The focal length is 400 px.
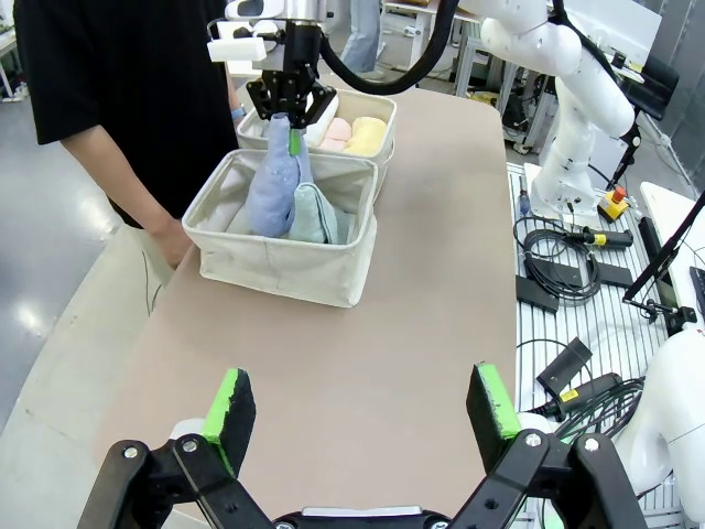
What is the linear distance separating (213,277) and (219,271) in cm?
2.3

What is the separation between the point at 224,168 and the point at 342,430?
0.485 metres

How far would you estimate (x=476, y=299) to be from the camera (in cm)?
66.1

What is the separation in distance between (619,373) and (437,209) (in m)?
0.555

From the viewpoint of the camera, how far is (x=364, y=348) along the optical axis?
594mm

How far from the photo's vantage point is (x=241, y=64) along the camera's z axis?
121.1 cm

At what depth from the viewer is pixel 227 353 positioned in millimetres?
575

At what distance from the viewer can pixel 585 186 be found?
970 mm

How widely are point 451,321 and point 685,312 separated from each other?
69.6 centimetres

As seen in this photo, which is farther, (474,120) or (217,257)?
(474,120)

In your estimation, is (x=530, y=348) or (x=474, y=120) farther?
(x=474, y=120)

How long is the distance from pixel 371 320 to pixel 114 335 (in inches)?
55.10

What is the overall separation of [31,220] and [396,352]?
2.498 meters

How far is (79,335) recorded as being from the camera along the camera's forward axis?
4.880 ft

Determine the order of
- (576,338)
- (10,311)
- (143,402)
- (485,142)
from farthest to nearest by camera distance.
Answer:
(10,311) → (485,142) → (576,338) → (143,402)

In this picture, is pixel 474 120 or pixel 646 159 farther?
pixel 646 159

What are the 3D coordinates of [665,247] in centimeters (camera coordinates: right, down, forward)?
(63.2, -4.1, 62.2)

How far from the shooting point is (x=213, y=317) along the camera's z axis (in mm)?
611

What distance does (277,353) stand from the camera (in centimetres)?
58.1

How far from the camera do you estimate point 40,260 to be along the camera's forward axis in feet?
5.691

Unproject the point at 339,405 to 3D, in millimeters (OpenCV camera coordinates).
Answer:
(-16, 192, 537)

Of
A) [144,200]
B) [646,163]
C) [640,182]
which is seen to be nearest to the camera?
[144,200]

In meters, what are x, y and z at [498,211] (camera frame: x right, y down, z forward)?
(0.314, -0.121, 0.804)
